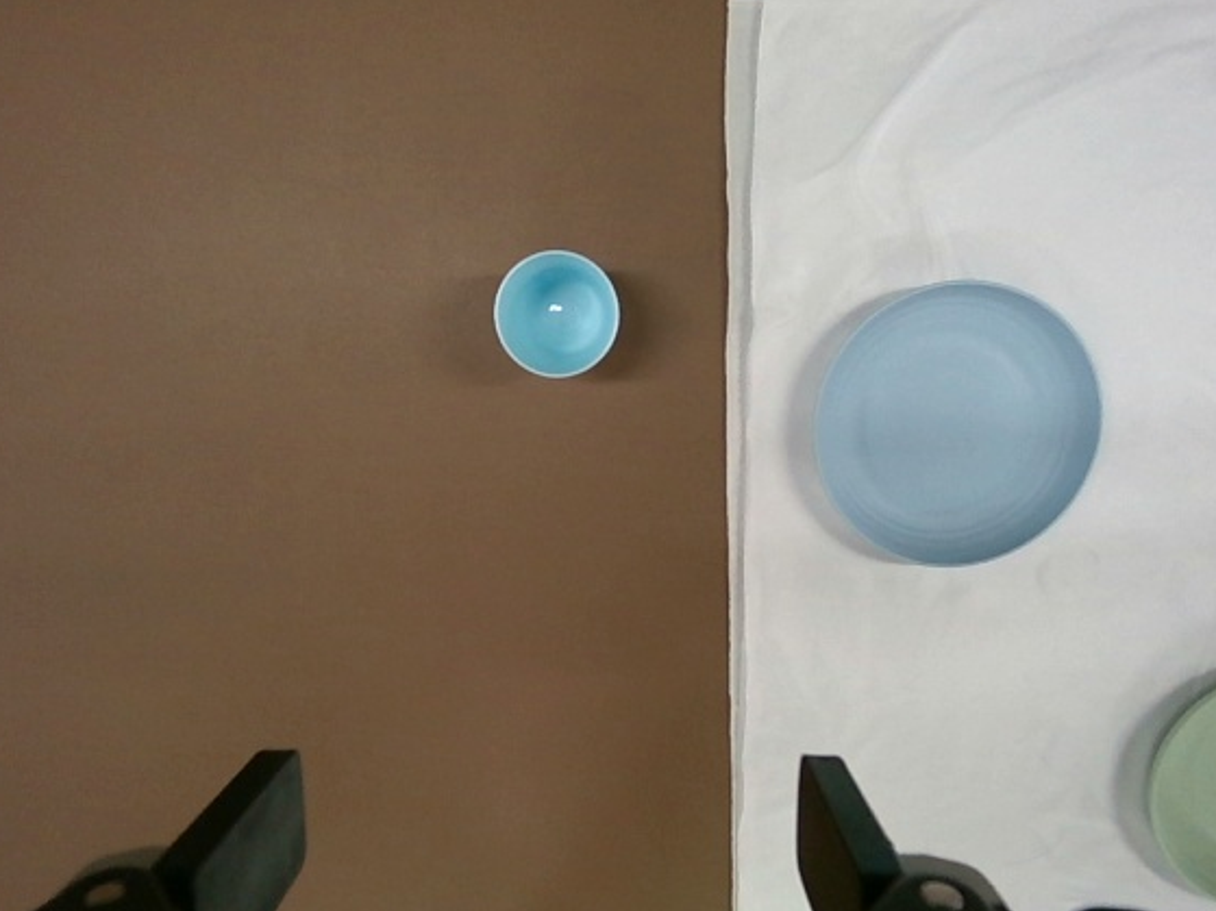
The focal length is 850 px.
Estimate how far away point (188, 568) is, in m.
0.63
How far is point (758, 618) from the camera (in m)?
0.63
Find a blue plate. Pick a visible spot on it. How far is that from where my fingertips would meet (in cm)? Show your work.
Where the fingertips would meet: at (549, 804), depth ~ 16.4 cm
Blue plate: at (956, 420), depth ~ 59.4 cm
Forward = object depth - fingertip depth = 59.4 - 16.4 = 43.0 cm
Right of the fingertips ~ 26.0 cm
Down from the fingertips ~ -10.8 cm
Straight-line distance = sqrt(forward**2 + right**2 + down**2) = sqrt(43.0**2 + 26.0**2 + (-10.8)**2) = 51.4 cm
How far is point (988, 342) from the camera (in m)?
0.58
